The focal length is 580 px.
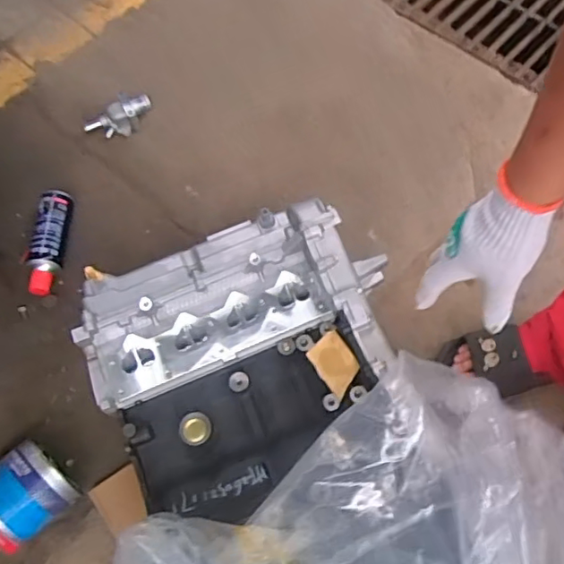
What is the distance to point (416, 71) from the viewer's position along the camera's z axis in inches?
49.96

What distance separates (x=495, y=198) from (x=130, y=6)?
1.124 m

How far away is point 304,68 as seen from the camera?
49.75 inches

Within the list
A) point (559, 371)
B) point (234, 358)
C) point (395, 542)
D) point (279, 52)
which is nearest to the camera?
point (395, 542)

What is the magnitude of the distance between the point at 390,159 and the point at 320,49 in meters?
0.350

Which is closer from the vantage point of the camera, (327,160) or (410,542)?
(410,542)

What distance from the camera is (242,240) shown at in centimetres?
82.5

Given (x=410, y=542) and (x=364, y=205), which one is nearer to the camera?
(x=410, y=542)

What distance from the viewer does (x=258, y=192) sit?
1.096 m

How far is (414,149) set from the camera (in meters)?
1.133

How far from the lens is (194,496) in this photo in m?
0.698

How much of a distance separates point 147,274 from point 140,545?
13.98 inches

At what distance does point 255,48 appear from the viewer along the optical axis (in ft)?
4.218

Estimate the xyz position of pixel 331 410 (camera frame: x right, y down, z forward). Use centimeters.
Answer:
(6.3, 16.2, 73.1)

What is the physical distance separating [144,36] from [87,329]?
794 mm

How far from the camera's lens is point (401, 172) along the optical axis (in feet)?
3.609

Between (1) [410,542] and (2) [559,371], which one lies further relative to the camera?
(2) [559,371]

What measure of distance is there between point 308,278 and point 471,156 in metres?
0.507

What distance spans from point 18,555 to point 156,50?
3.277 feet

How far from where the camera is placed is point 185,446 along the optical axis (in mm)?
745

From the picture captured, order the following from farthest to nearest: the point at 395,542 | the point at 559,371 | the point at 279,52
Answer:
the point at 279,52
the point at 559,371
the point at 395,542

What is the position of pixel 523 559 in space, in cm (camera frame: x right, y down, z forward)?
(24.6, 28.4, 59.2)

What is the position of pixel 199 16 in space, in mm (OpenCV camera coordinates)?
(-188, -603, 1315)
